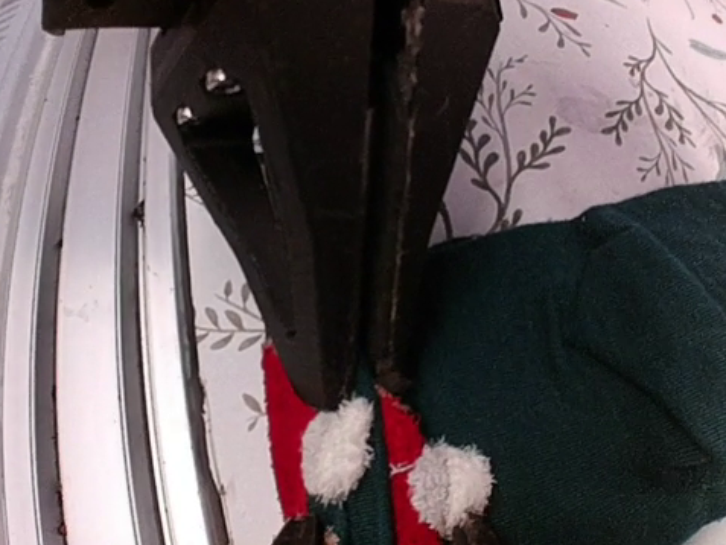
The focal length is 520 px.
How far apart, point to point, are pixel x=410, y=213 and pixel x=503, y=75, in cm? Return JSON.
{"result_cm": 10.6}
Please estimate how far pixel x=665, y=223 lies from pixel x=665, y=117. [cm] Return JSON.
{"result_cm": 6.1}
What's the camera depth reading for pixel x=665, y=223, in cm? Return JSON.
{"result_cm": 11.7}
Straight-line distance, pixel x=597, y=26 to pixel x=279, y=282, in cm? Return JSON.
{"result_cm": 16.8}
